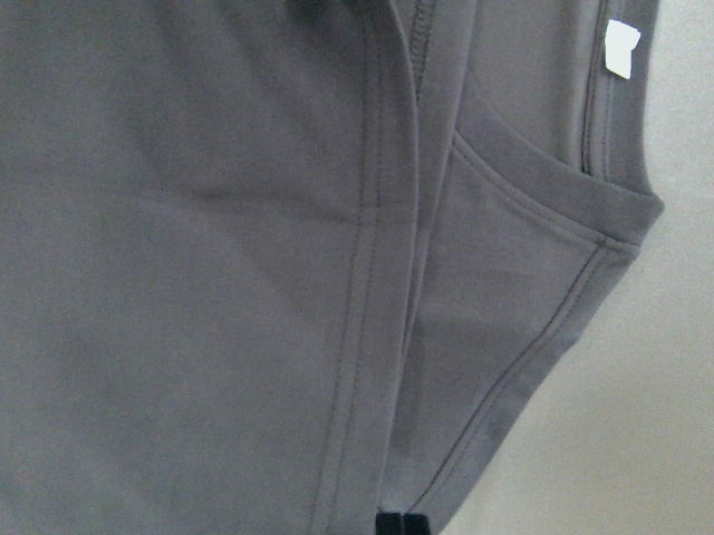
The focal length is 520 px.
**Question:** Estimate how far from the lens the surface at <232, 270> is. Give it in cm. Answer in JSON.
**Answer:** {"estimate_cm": 17.8}

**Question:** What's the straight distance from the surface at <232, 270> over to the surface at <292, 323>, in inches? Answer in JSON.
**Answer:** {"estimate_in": 1.1}

